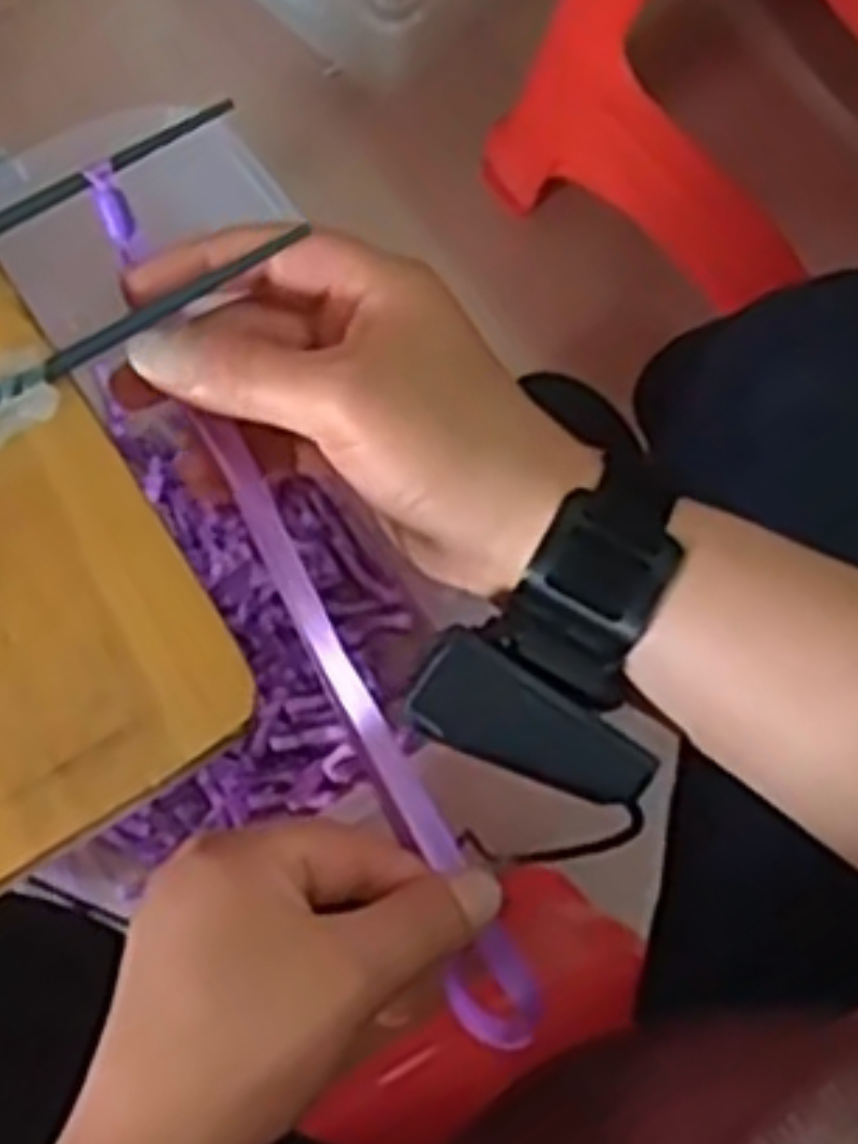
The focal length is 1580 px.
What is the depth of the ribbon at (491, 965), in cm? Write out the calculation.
Edges: (83, 172), (520, 1051)
Actual size ≈ 29.0 cm
Apparent size = √((520 - 83)² + (1051 - 172)²) = 982 px
Depth = focal length × actual size / apparent size = 1580 × 29.0 / 982 = 46.7 cm
